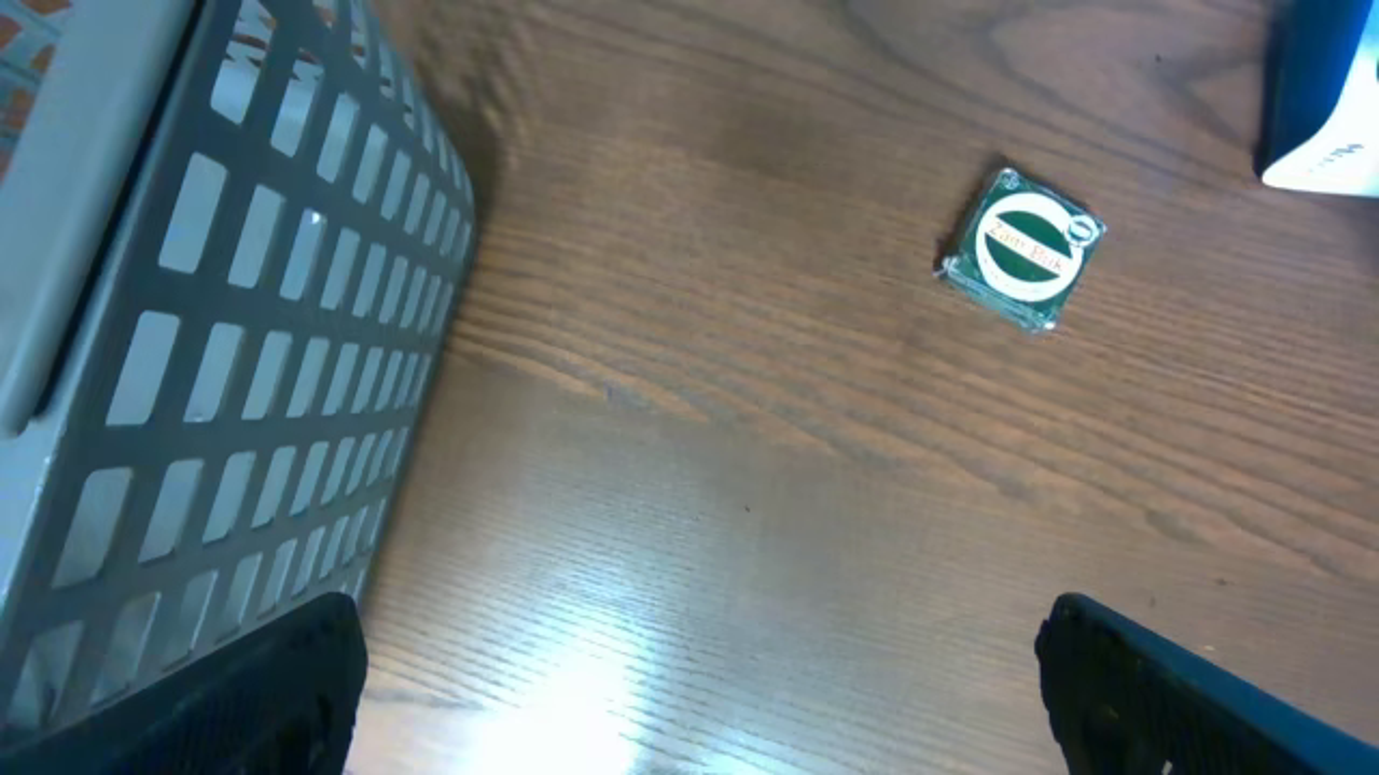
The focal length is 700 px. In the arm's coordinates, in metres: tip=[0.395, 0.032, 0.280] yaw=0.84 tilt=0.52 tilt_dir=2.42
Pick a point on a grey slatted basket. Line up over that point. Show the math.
Grey slatted basket: at (203, 461)
Going straight down, the gripper lands at: (693, 485)
Gap right in the picture ≈ -0.131 m
Gap up in the picture ≈ 0.018 m
Picture right, in the arm's axes = (cos(yaw), sin(yaw)) = (cos(0.84), sin(0.84)) = (0.667, 0.745)
Picture up, in the arm's axes = (-sin(yaw), cos(yaw)) = (-0.745, 0.667)
Move = gap right · picture right + gap up · picture up = -0.131 · (0.667, 0.745) + 0.018 · (-0.745, 0.667) = (-0.101, -0.086) m
Goal = tip + move = (0.395, 0.032) + (-0.101, -0.086) = (0.294, -0.054) m
Distance to move = √((-0.101)² + (-0.086)²) = 0.133 m
Already lined up (within 0.02 m)? 0.133 ≥ 0.02, so no
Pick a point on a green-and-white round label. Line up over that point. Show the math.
Green-and-white round label: at (1031, 235)
Going straight down, the gripper lands at: (693, 485)
Gap right in the picture ≈ 0.171 m
Gap up in the picture ≈ 0.132 m
Picture right, in the arm's axes = (cos(yaw), sin(yaw)) = (cos(0.84), sin(0.84)) = (0.667, 0.745)
Picture up, in the arm's axes = (-sin(yaw), cos(yaw)) = (-0.745, 0.667)
Move = gap right · picture right + gap up · picture up = 0.171 · (0.667, 0.745) + 0.132 · (-0.745, 0.667) = (0.016, 0.215) m
Goal = tip + move = (0.395, 0.032) + (0.016, 0.215) = (0.411, 0.247) m
Distance to move = √(0.016² + 0.215²) = 0.216 m
Already lined up (within 0.02 m)? 0.216 ≥ 0.02, so no
